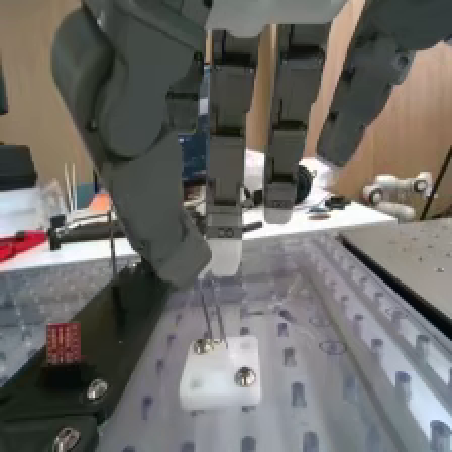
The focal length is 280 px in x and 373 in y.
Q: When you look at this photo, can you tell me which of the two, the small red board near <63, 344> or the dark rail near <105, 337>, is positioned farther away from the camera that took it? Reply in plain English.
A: The dark rail.
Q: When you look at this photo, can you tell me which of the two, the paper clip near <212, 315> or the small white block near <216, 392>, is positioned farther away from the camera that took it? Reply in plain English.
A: The paper clip.
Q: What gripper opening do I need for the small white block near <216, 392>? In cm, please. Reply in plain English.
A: Just about 3.9cm.
